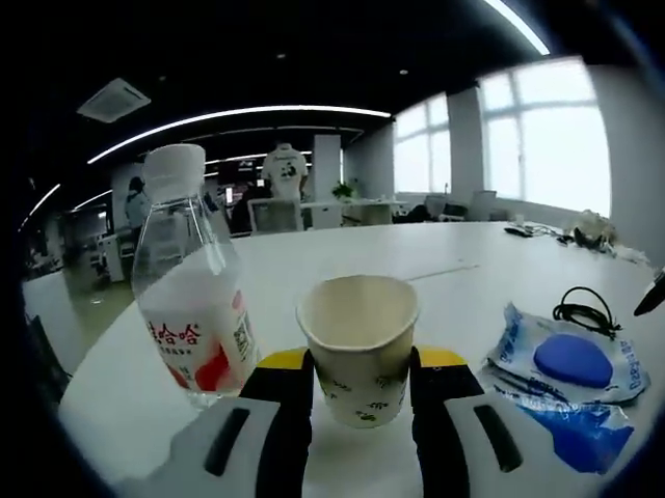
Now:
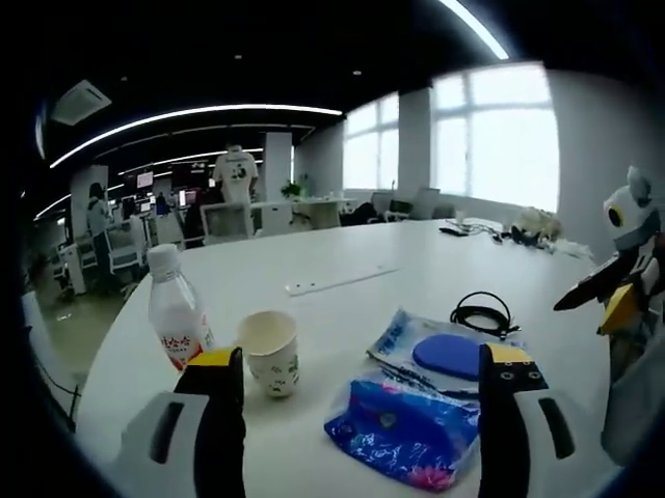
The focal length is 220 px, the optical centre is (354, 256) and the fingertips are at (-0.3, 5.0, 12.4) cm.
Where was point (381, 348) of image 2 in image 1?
[503, 354]
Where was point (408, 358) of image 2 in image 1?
[532, 366]
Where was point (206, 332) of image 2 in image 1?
[239, 323]
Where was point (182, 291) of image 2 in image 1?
[203, 241]
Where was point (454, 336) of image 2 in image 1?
[572, 337]
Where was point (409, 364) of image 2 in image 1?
[537, 374]
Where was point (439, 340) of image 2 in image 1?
[560, 342]
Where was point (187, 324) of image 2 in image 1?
[205, 302]
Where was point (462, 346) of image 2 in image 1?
[582, 347]
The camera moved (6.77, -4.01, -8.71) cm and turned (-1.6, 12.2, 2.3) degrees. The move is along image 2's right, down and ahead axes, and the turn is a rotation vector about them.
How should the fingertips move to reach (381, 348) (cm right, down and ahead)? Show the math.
Match in image 1: (503, 354)
Lens distortion: too large to triangulate
Estimated depth ~ 26.8 cm
Right of the camera ~ 3.5 cm
Down from the camera ~ 12.1 cm
Offset = (right, down, depth) - fingertips = (3.5, 12.1, 26.8) - (-0.3, 5.0, 12.4) = (3.8, 7.1, 14.4) cm
Between the fingers? no
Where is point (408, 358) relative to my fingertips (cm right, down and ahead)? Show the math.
Match in image 1: (532, 366)
Lens distortion: too large to triangulate
Estimated depth ~ 25.8 cm
Right of the camera ~ 7.0 cm
Down from the camera ~ 13.3 cm
Offset = (right, down, depth) - fingertips = (7.0, 13.3, 25.8) - (-0.3, 5.0, 12.4) = (7.3, 8.3, 13.4) cm
Between the fingers? no
